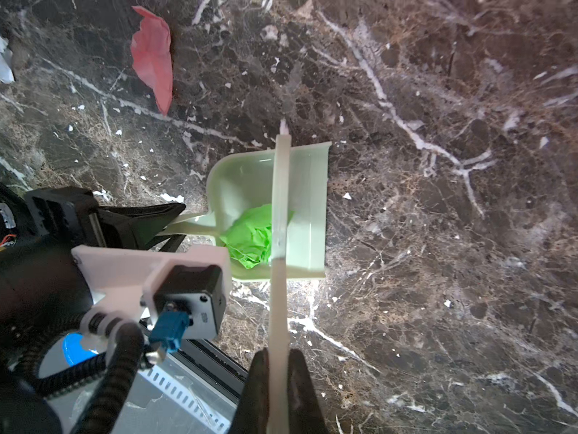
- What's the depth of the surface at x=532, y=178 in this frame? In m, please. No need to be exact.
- 0.23 m
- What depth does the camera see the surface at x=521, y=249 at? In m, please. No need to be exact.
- 0.24 m
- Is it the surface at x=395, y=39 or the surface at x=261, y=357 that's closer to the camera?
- the surface at x=261, y=357
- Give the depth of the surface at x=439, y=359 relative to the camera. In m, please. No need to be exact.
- 0.28 m
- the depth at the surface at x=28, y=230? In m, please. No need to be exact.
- 0.33 m
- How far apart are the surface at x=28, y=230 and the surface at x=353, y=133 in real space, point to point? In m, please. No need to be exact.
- 0.45 m
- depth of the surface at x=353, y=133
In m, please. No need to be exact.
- 0.24 m
